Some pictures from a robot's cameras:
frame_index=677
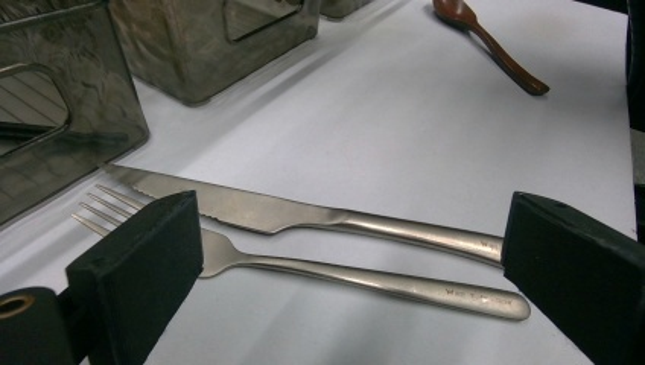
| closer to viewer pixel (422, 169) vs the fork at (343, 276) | fork at (343, 276) |
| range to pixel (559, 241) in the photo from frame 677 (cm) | 7 |
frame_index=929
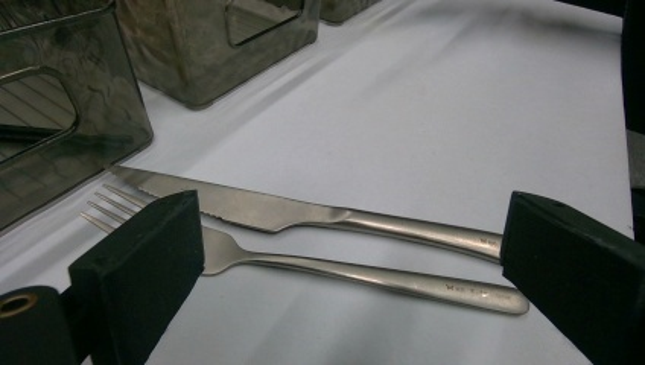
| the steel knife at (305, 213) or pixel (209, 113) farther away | pixel (209, 113) |
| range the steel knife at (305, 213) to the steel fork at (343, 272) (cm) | 4 |
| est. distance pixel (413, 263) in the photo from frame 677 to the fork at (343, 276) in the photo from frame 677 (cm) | 4 |
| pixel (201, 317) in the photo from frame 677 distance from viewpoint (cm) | 13 |
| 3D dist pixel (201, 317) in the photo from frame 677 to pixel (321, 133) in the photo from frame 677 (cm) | 13 |
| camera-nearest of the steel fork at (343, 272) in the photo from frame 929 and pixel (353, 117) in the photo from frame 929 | steel fork at (343, 272) in the photo from frame 929 |
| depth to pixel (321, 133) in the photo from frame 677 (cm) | 21 |
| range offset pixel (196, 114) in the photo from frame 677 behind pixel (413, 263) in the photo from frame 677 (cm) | 5 |
